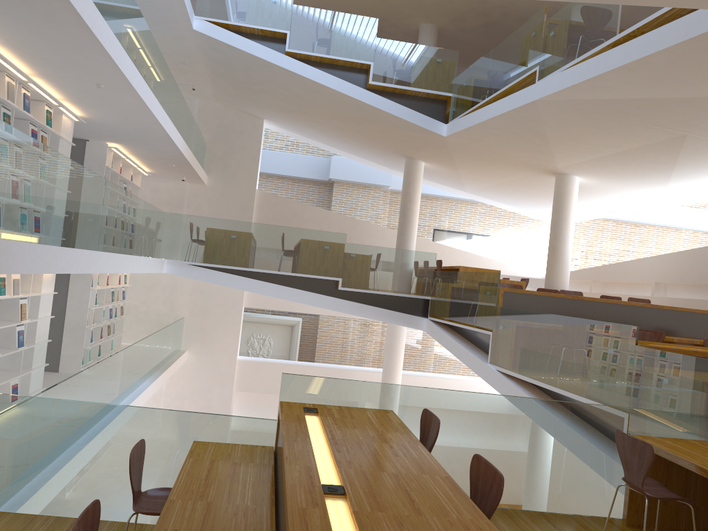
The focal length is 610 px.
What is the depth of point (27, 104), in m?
6.87
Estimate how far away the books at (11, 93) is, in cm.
647.6
